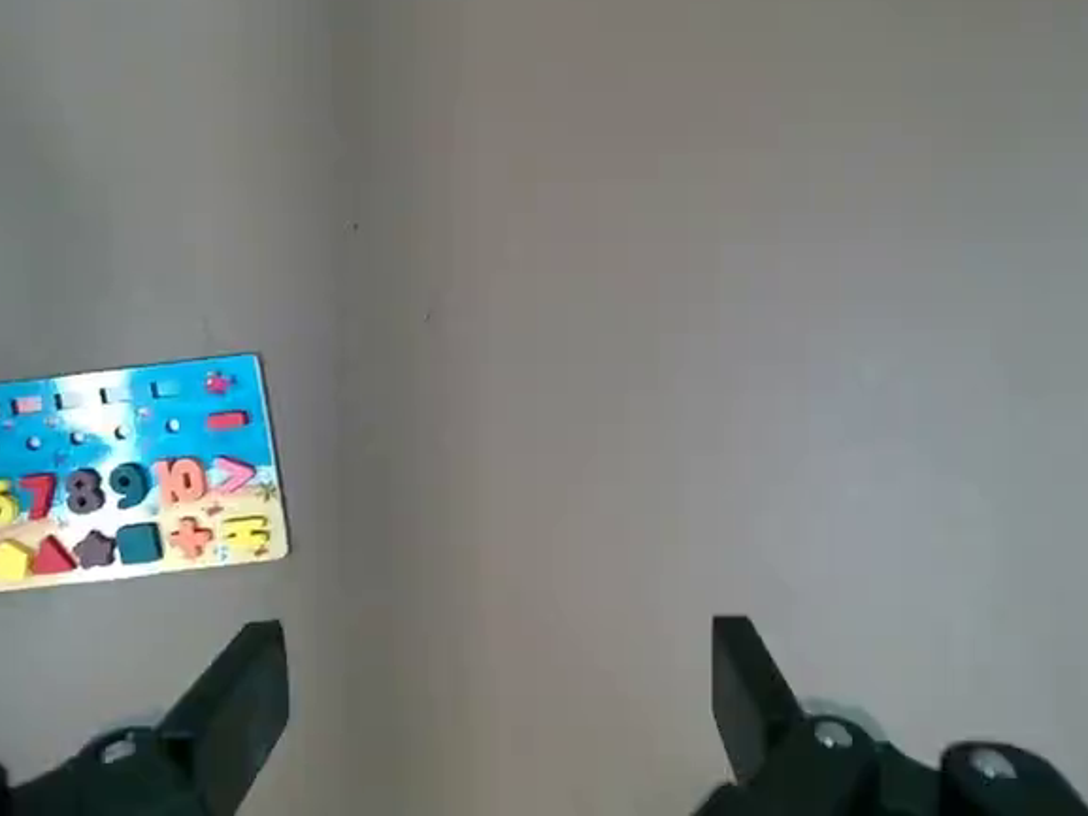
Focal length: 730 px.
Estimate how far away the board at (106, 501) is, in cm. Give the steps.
Actual size: about 17.7 cm
Edge pixels: (91, 373), (115, 577)
Size in pixels = sqrt((115 - 91)^2 + (577 - 373)^2) = 205 px
Distance from the camera = focal length * actual size / size in pixels = 730 * 17.7 / 205 = 63.0 cm
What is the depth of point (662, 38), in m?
0.59
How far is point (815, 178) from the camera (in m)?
0.61
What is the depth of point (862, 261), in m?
0.61
